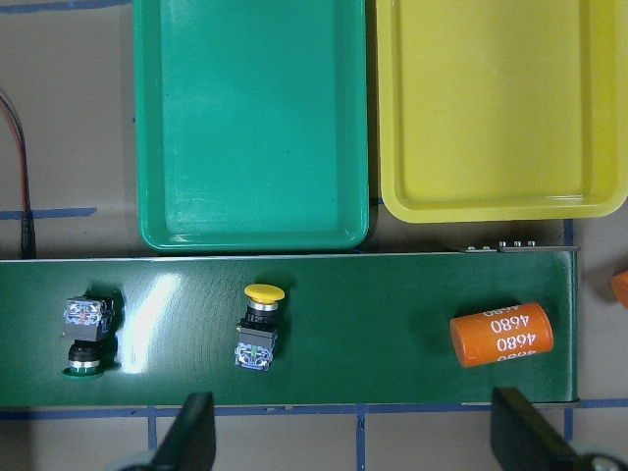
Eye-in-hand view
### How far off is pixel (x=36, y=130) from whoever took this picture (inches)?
About 20.7 inches.

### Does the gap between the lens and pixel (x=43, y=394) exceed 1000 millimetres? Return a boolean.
False

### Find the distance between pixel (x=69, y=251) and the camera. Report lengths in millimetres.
About 530 millimetres.

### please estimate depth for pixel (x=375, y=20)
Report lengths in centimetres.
About 50.6 centimetres.

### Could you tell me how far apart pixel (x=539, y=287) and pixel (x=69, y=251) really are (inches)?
About 20.3 inches.

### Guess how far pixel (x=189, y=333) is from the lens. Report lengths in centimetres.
About 45.9 centimetres.

